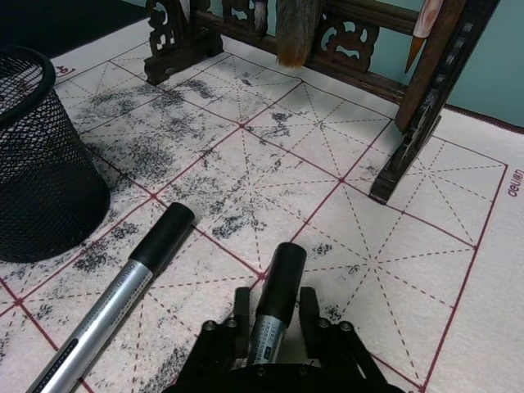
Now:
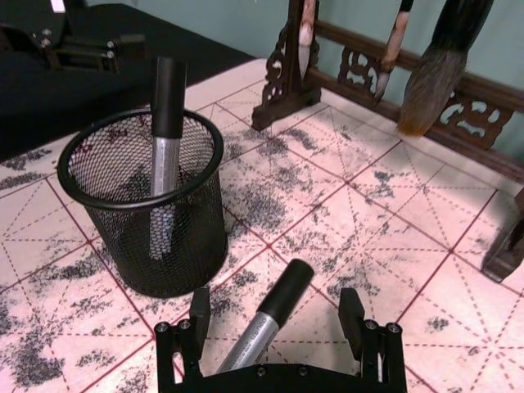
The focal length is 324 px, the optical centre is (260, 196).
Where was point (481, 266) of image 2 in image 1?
[369, 191]
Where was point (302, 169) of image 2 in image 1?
[196, 118]
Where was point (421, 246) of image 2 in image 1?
[312, 179]
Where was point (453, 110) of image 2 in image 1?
[329, 34]
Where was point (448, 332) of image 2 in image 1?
[331, 256]
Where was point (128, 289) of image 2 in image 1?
out of view
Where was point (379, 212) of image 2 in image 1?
[272, 151]
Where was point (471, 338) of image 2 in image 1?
[352, 258]
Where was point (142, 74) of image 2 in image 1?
[25, 36]
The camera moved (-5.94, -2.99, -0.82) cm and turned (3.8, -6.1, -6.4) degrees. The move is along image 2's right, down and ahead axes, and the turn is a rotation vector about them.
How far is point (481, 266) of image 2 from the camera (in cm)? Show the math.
In image 1: (369, 191)
Lens distortion: small
Without the rotation = (369, 191) rotated by (-3.8, 6.1, 6.4) degrees = (408, 227)
Disparity in x = 408 − 481 = -73 px
Pixels from centre = 408 − 260 = 148 px
Depth = (focal length × move right − pixels from centre × move ahead) / disparity = (324 × (-5.94) − 148 × (-0.82)) / (-73) = (-1924.56 − (-121.36)) / (-73) = -1803.2 / (-73) = 24.7 cm
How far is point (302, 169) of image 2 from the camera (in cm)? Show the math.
In image 1: (196, 118)
Lens distortion: small
Without the rotation = (196, 118) rotated by (-3.8, 6.1, 6.4) degrees = (239, 137)
Disparity in x = 239 − 302 = -63 px
Pixels from centre = 239 − 260 = -21 px
Depth = (focal length × move right − pixels from centre × move ahead) / disparity = (324 × (-5.94) − (-21) × (-0.82)) / (-63) = (-1924.56 − 17.22) / (-63) = -1941.78 / (-63) = 30.8 cm
